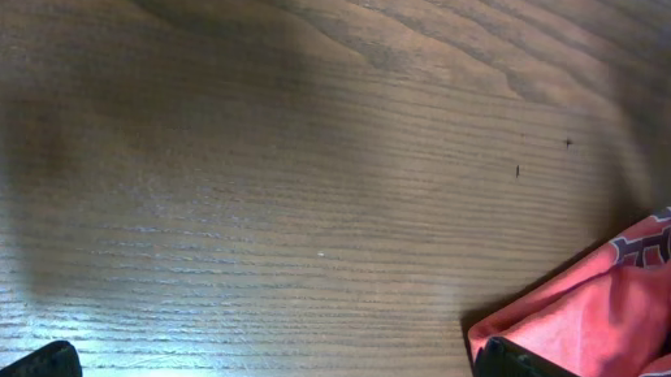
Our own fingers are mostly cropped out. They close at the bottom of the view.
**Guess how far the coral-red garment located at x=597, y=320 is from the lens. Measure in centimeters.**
21.9

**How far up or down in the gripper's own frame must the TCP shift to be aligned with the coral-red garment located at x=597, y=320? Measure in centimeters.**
down 7.5

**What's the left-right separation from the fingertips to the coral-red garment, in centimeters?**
right 16.8

